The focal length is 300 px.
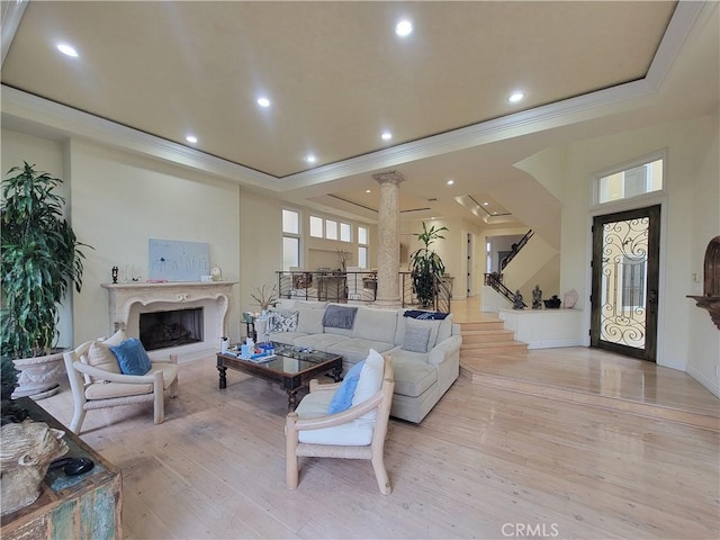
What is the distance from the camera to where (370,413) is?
2168 mm

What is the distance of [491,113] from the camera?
13.3 feet

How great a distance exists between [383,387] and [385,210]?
13.4ft

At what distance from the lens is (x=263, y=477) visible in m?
2.29

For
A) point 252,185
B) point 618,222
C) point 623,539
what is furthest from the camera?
point 252,185

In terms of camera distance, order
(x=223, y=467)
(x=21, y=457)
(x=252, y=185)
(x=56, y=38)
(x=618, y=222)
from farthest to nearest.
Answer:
(x=252, y=185)
(x=618, y=222)
(x=56, y=38)
(x=223, y=467)
(x=21, y=457)

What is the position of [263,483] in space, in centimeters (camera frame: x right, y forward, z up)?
(-71, 223, -158)

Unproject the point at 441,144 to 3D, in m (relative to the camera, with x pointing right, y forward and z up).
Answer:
(1.28, 4.74, 1.98)

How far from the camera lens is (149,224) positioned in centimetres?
514

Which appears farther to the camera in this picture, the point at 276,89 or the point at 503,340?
the point at 503,340

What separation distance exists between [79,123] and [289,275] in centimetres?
500

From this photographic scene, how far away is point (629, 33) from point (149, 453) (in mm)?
5595

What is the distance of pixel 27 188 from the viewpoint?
11.9 ft

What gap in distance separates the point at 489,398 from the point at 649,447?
141 cm

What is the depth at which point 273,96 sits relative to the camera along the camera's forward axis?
3727 millimetres

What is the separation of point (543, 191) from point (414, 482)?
18.6ft

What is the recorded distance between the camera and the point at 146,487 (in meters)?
2.18

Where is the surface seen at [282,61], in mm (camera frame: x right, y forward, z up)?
(-793, 3100, 2149)

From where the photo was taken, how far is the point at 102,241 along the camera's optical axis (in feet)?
15.1

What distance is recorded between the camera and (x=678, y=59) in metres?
2.73

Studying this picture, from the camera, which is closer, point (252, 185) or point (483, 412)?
point (483, 412)

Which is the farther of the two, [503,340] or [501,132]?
[503,340]

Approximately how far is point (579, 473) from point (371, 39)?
4.06 metres
